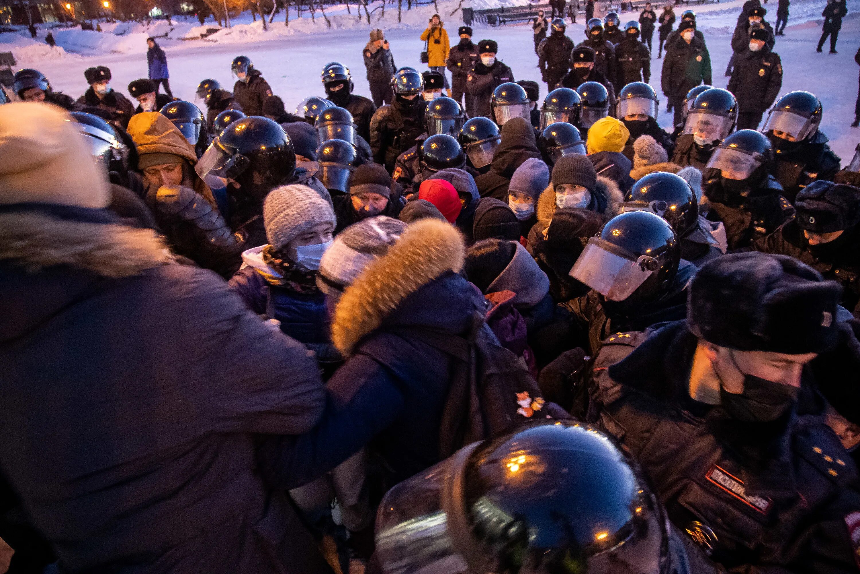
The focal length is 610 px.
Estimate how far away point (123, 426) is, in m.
0.948
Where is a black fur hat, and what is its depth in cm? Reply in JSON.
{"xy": [763, 304], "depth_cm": 113.2}
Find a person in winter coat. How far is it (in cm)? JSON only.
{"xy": [384, 351], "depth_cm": 121.9}
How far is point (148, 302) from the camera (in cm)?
95.9
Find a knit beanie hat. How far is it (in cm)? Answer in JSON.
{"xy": [356, 252], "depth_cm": 132.9}
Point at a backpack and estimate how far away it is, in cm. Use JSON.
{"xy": [484, 388], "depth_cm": 125.7}
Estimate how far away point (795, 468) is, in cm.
115.5
